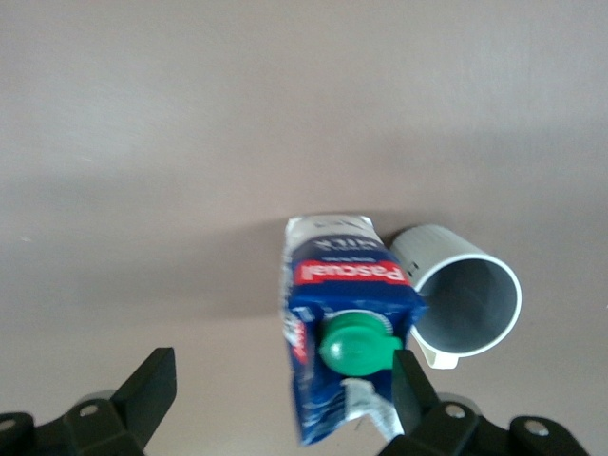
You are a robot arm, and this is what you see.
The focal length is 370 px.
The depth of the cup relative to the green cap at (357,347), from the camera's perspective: farther.
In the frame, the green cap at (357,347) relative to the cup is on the left.
